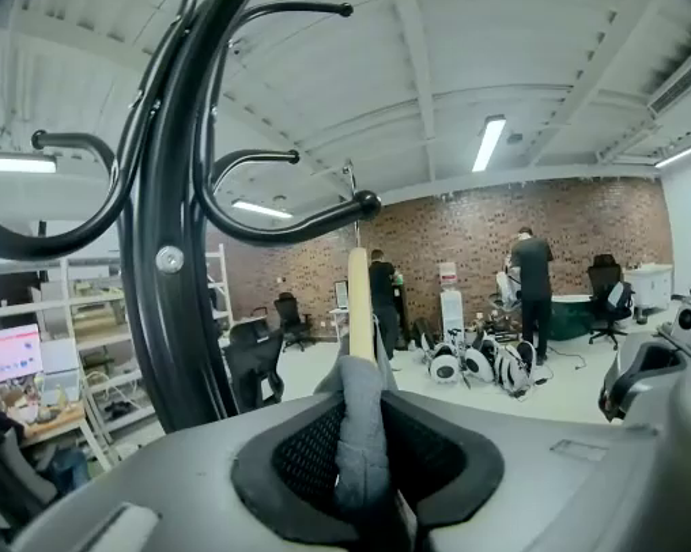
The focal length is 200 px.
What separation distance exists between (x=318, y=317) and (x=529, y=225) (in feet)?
12.91

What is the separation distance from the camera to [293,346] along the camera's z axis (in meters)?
3.90

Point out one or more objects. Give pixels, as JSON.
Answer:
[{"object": "thin hook", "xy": [352, 184]}]

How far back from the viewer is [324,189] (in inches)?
130.67

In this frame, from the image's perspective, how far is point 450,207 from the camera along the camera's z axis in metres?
2.90

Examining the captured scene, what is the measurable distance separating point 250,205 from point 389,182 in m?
2.17

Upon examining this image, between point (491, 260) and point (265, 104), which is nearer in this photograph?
point (265, 104)

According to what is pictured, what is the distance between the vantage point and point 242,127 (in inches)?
55.54

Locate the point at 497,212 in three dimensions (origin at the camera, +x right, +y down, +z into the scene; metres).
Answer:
(2.298, -0.977, 2.631)

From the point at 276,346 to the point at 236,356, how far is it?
324mm

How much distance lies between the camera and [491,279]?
273.4cm

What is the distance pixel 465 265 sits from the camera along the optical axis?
2.88m

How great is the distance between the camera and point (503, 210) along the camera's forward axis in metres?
2.58

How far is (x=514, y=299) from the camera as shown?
6.700 feet

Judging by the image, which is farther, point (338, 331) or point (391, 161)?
point (338, 331)

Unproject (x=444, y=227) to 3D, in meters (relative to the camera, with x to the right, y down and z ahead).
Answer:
(1.528, -0.758, 2.967)

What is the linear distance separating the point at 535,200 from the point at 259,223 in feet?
16.01

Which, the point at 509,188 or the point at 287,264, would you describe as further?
the point at 287,264
